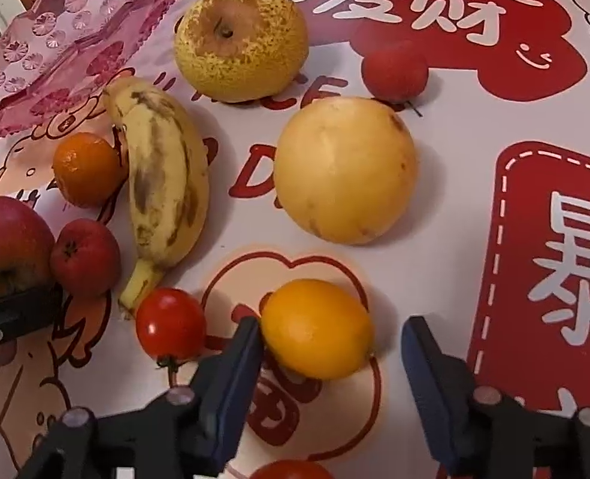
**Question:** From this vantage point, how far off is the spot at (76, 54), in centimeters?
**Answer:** Approx. 14.4cm.

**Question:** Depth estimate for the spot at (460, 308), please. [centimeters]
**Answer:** Approx. 12.3cm.

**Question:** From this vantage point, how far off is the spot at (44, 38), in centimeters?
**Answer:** Approx. 27.3cm.

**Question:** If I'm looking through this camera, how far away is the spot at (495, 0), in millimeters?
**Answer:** Approx. 212mm.

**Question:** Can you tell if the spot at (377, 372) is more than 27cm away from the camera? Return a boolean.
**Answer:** False

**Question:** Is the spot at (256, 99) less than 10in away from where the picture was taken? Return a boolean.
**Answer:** True

